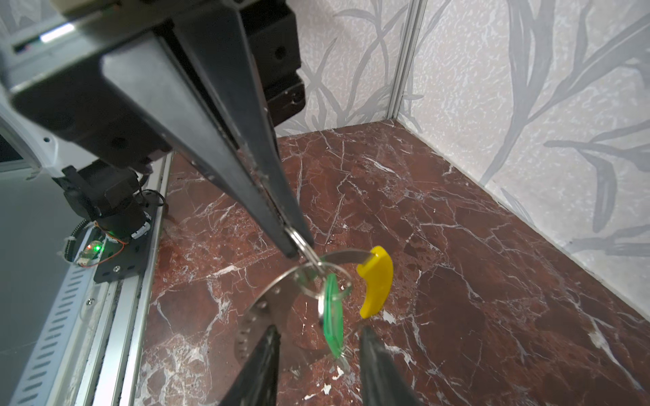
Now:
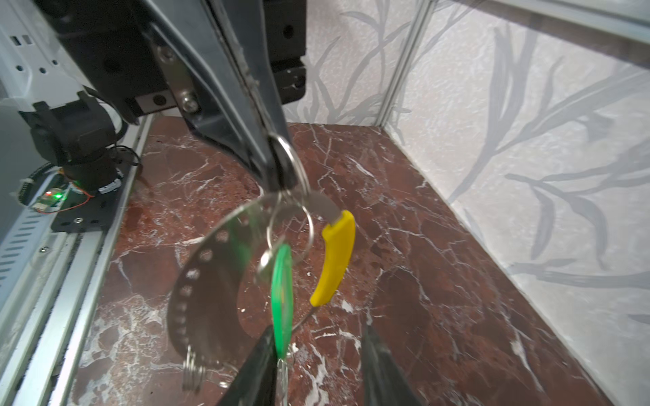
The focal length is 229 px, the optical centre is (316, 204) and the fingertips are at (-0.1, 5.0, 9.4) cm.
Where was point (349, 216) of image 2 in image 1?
[380, 251]
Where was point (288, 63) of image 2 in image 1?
[284, 82]
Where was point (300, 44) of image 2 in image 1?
[294, 60]
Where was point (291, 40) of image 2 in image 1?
[284, 60]
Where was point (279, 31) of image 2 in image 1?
[270, 54]
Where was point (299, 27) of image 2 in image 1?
[291, 46]
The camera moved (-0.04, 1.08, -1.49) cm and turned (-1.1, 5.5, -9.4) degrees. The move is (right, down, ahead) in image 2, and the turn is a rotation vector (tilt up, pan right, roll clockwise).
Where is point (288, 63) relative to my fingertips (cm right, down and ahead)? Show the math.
Same point in image 1: (284, 82)
Lens distortion: small
Corrected for the turn = (284, 82) rotated by (1.1, -5.5, 9.4) degrees = (282, 69)
Parallax in x = 282 - 288 = -6 px, too small to triangulate
Estimated depth ~ 13.0 cm
Right of the camera ~ -1.6 cm
Down from the camera ~ -7.5 cm
From the fingertips = (right, down, depth) - fingertips = (-1.6, -7.5, 13.0) - (-0.1, 5.0, 9.4) = (-1.5, -12.5, 3.6) cm
Between the fingers? no
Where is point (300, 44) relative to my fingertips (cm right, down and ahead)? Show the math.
Same point in image 1: (294, 60)
Lens distortion: small
Corrected for the turn = (294, 60) rotated by (1.1, -5.5, 9.4) degrees = (296, 49)
Parallax in y = 49 - 44 = 5 px, too small to triangulate
Estimated depth ~ 12.6 cm
Right of the camera ~ -0.9 cm
Down from the camera ~ -8.3 cm
From the fingertips = (right, down, depth) - fingertips = (-0.9, -8.3, 12.6) - (-0.1, 5.0, 9.4) = (-0.8, -13.3, 3.2) cm
Between the fingers? no
